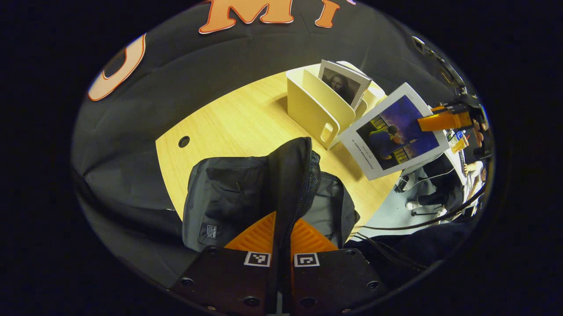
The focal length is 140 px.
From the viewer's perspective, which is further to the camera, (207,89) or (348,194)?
(207,89)

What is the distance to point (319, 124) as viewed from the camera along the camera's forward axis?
0.39m

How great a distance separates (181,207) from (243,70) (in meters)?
0.68

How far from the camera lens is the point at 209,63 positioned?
0.36 m

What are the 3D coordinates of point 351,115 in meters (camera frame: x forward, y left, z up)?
(0.360, -0.212, 0.156)

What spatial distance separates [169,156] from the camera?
1.504 feet

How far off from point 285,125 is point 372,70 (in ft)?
3.09

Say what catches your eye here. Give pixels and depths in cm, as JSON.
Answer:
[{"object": "cream plastic divided bookshelf", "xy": [314, 107], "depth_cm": 34.9}, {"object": "light wood-grain table", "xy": [229, 127], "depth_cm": 49.7}, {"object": "black fabric schoolbag", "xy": [246, 193], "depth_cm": 34.1}]

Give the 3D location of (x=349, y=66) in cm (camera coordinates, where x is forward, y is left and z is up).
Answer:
(41.7, -29.5, 46.6)

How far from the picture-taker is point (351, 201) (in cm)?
33.1

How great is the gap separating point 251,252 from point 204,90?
650 millimetres

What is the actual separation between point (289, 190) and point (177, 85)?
584mm

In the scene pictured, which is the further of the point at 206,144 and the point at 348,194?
the point at 206,144

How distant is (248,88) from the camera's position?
0.59m

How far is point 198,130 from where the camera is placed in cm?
50.1

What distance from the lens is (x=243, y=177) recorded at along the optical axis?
1.172 ft

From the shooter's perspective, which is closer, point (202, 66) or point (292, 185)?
point (292, 185)

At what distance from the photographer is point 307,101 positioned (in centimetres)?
35.6
